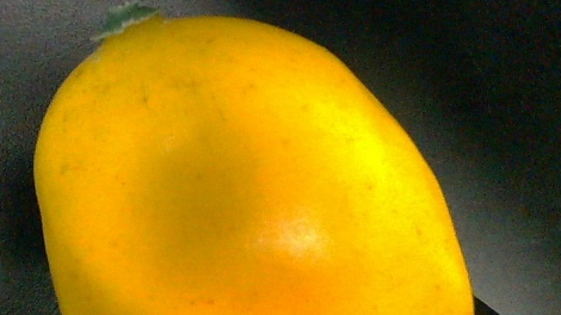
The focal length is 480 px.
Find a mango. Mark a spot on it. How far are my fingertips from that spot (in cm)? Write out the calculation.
Where the fingertips would meet: at (254, 263), depth ~ 10.0 cm
Mango: at (257, 265), depth ~ 6.1 cm
Ahead = object depth - fingertip depth = 6.1 - 10.0 = -3.9 cm
Right of the fingertips ~ -0.3 cm
Down from the fingertips ~ -0.9 cm
Distance = sqrt(ahead**2 + right**2 + down**2) = sqrt((-3.9)**2 + (-0.3)**2 + (-0.9)**2) = 4.0 cm
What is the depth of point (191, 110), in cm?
6.2
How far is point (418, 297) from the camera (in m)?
0.06
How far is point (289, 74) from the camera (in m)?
0.07
